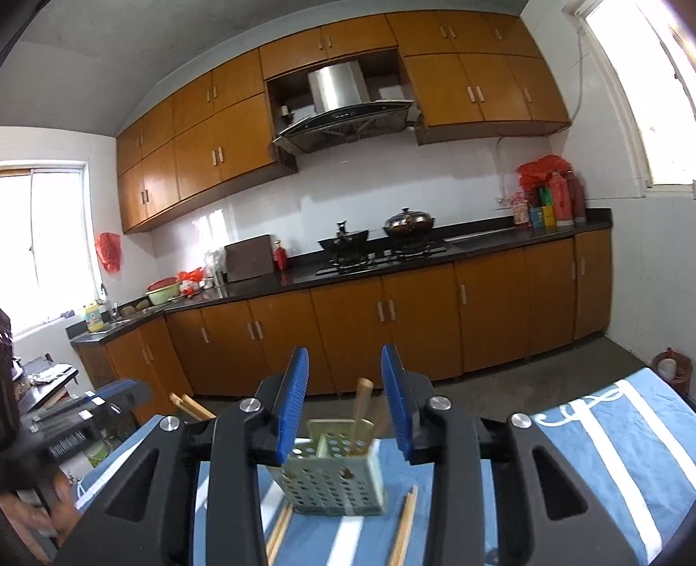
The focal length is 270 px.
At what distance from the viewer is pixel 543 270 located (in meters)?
1.232

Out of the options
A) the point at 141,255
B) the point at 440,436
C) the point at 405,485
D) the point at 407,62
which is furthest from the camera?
the point at 141,255

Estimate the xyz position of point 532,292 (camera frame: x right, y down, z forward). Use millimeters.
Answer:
(1021, 51, 1268)

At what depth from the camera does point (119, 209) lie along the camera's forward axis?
176.0 cm

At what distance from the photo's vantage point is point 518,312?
130.6cm

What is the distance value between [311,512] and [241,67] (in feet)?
7.412

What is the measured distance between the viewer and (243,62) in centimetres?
136.8

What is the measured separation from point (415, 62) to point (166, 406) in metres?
2.786

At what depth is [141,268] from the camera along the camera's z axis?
6.613 feet

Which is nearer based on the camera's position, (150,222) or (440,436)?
(440,436)

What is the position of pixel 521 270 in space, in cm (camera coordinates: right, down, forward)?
(92.9, -6.9, 125.6)

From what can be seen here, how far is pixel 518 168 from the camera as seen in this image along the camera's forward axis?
1.617 meters

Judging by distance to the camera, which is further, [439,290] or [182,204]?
[182,204]

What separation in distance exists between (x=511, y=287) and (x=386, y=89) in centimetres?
161.0

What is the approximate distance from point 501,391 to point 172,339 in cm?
216.4

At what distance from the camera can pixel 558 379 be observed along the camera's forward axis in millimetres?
1117

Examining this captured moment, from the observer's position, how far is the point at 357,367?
4.942 ft

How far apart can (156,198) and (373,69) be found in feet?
6.221

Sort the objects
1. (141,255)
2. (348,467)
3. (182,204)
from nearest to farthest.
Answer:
(348,467)
(182,204)
(141,255)

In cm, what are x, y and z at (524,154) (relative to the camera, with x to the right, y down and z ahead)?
(133.4, -97.2, 158.9)

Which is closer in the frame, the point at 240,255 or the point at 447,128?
the point at 447,128

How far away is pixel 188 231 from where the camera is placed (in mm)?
2120

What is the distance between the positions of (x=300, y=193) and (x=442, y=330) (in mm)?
1347
